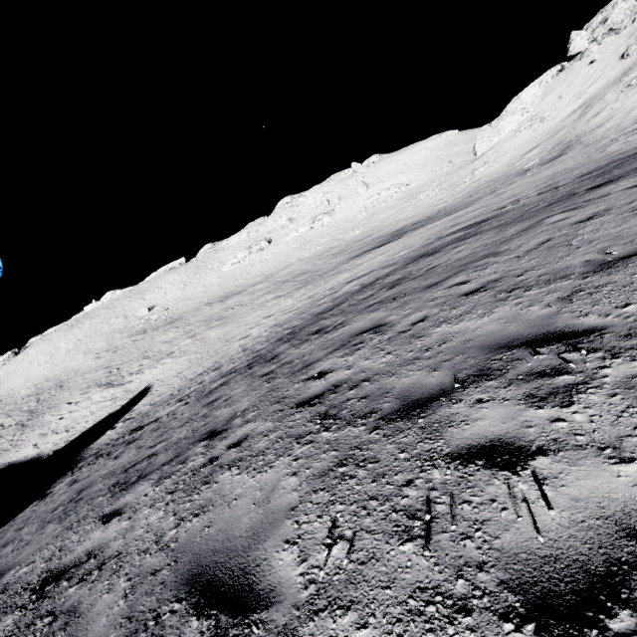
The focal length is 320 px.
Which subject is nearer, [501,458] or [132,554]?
[501,458]

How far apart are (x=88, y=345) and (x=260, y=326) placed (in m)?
49.0

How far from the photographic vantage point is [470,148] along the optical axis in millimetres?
59438

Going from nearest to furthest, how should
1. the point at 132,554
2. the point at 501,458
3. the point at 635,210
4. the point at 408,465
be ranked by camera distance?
1. the point at 501,458
2. the point at 408,465
3. the point at 132,554
4. the point at 635,210

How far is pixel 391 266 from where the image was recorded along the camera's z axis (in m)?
16.6

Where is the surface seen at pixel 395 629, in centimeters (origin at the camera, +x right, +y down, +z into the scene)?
(43, 172, 176)

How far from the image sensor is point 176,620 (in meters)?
2.45

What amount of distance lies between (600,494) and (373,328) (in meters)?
5.61

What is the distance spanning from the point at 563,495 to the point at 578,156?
117ft

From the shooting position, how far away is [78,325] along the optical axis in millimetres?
67938

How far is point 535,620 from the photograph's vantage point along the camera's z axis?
5.11ft

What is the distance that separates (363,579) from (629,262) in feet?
18.5

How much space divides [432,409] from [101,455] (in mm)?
18001

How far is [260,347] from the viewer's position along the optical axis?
16578mm

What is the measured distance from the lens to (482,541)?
2.00 metres

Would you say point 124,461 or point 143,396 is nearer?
point 124,461

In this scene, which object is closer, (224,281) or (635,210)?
(635,210)

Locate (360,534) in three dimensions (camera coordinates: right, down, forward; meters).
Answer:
(0.32, 1.63, 2.39)

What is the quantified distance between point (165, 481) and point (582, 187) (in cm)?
1668

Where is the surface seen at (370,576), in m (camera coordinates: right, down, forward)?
(0.34, 1.69, 2.08)

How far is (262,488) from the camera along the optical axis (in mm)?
3611

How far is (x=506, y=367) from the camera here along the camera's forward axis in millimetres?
3574

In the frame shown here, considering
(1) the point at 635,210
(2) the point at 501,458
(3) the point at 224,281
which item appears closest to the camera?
(2) the point at 501,458
